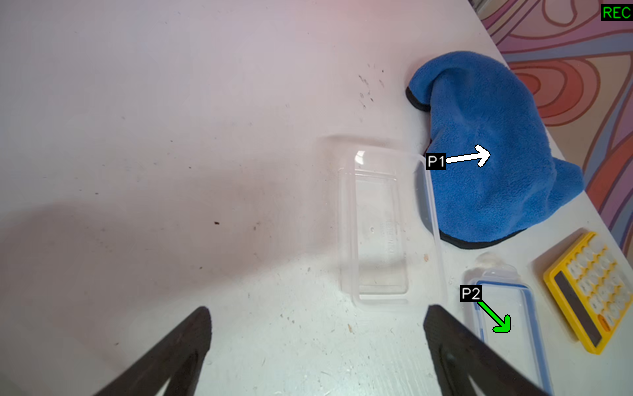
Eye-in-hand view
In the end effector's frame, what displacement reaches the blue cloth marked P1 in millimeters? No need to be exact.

201 mm to the right, 10 mm up and 193 mm forward to reach the blue cloth marked P1.

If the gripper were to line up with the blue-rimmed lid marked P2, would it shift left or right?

Should be right.

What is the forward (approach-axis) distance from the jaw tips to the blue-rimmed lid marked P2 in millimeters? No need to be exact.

The blue-rimmed lid marked P2 is 89 mm ahead.

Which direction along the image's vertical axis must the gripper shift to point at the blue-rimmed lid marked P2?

Go down to aim at the blue-rimmed lid marked P2.

